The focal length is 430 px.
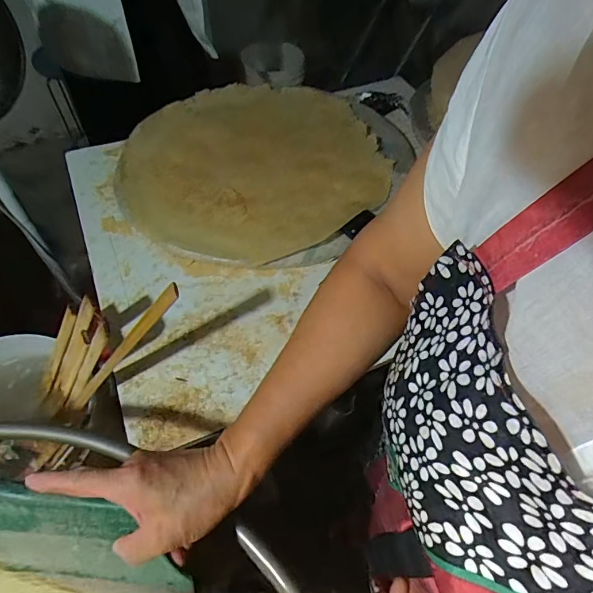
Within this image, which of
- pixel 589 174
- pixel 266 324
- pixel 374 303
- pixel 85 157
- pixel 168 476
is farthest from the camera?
pixel 85 157

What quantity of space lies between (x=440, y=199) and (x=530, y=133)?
90 mm

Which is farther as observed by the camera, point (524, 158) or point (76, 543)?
point (76, 543)

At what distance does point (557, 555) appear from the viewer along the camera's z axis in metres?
0.16

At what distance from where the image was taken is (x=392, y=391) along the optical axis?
0.773 feet

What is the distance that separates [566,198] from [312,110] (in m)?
1.00

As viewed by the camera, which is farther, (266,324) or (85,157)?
(85,157)

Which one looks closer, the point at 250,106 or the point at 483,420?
the point at 483,420

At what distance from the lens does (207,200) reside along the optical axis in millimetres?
914

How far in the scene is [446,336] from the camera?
204 millimetres

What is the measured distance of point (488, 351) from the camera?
0.17 m

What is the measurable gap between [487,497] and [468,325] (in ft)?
0.24

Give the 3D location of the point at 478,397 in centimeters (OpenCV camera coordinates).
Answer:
(7.4, 4.1, 17.5)

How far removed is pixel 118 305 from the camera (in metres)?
0.78

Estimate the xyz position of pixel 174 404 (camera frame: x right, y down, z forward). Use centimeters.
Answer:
(-18.6, 16.5, 65.4)

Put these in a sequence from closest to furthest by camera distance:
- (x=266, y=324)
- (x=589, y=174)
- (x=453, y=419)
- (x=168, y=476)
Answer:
(x=589, y=174), (x=453, y=419), (x=168, y=476), (x=266, y=324)

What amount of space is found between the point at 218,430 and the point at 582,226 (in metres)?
0.57

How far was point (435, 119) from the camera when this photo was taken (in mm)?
1054

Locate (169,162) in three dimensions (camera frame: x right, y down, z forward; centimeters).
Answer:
(-29.9, -31.5, 100.1)

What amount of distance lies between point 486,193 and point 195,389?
56.7 cm

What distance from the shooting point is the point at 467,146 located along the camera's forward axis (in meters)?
0.23

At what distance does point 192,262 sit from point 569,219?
729 millimetres

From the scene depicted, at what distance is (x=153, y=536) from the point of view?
30.4 cm
